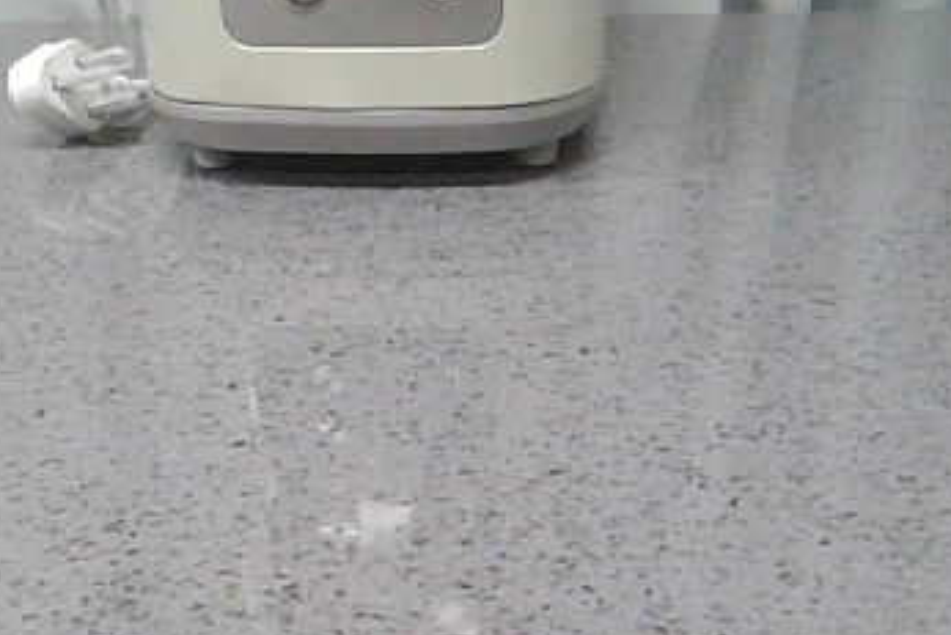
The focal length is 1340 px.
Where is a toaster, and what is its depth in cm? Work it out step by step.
Position in the image: (322, 17)
Edges: (144, 23), (603, 23)
Apparent size = 603 − 144 = 459 px
Physical size ≈ 14.1 cm
Distance = focal length × physical size ÷ apparent size = 1340 × 14.1 ÷ 459 = 41.2 cm
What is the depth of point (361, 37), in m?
0.40
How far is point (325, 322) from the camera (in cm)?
34.0
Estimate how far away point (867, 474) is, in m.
0.27
